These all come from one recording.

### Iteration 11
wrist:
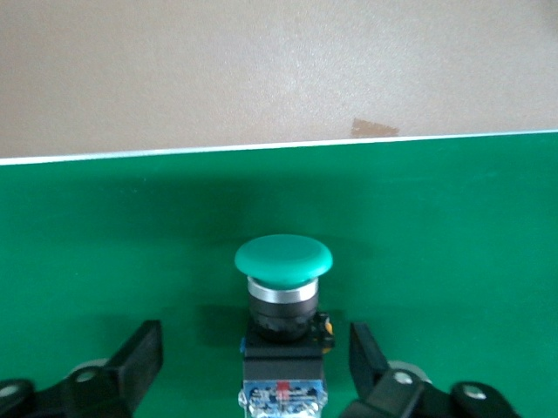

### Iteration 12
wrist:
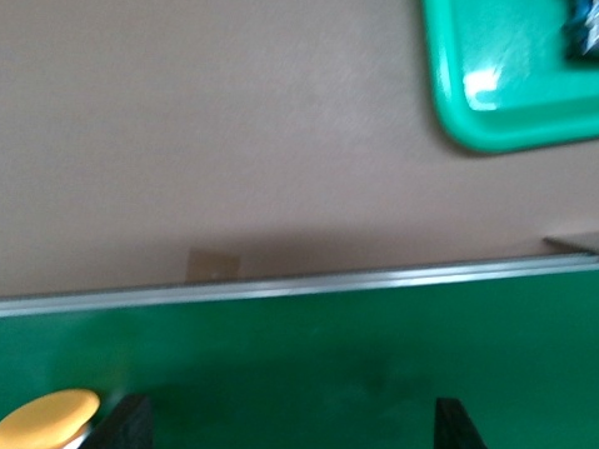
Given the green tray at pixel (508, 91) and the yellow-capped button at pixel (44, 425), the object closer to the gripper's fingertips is the yellow-capped button.
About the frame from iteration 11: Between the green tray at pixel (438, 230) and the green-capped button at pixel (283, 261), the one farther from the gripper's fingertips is the green tray.
